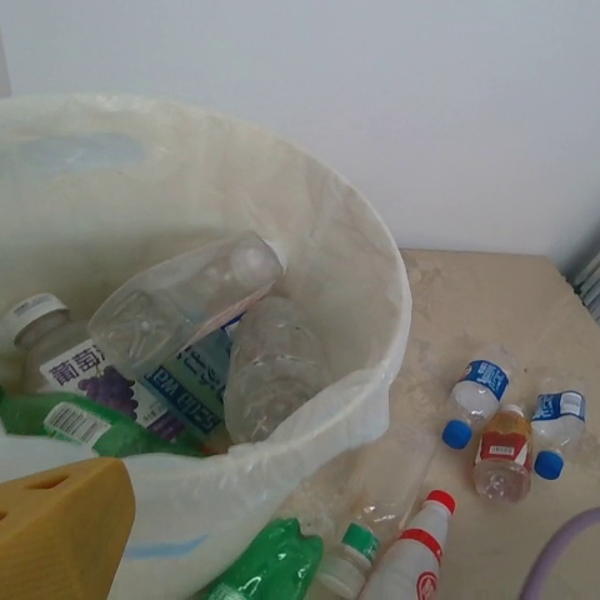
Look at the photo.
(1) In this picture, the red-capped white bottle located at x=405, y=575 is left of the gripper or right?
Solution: Right.
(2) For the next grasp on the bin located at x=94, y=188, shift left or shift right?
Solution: Left.
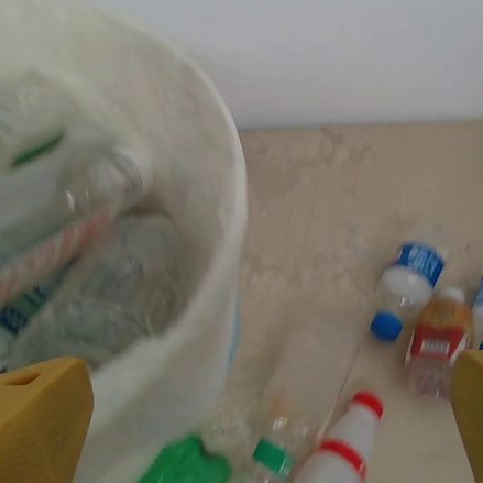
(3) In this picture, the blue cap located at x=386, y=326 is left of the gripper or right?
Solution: Right.
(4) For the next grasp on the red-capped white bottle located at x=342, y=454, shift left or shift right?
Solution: Right.
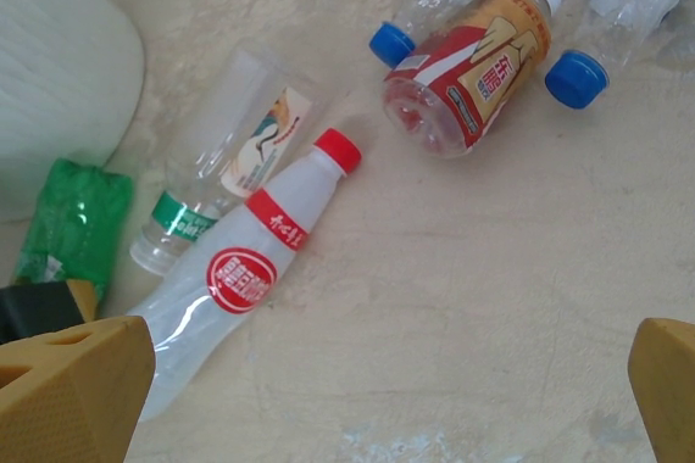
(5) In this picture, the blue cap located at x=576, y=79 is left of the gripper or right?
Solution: Right.
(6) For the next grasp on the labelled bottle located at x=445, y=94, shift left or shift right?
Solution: Right.
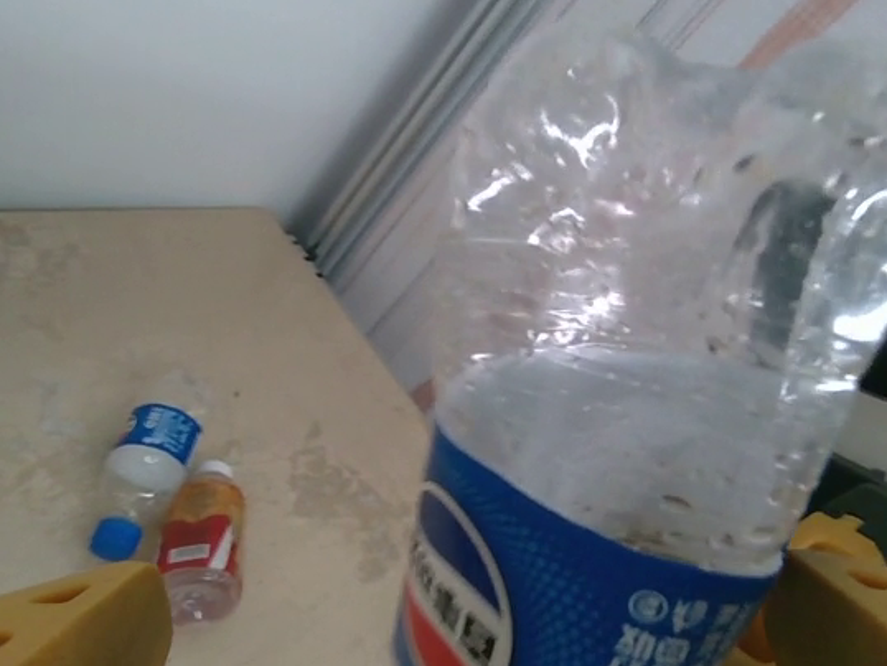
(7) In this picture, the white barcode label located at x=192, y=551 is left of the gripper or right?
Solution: Left.
